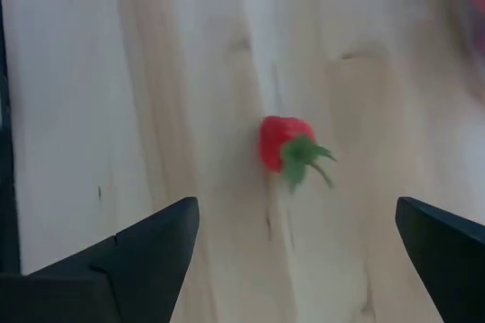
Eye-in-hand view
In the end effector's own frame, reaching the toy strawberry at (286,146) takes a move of 0.6cm to the left, 1.0cm up and 4.3cm forward.
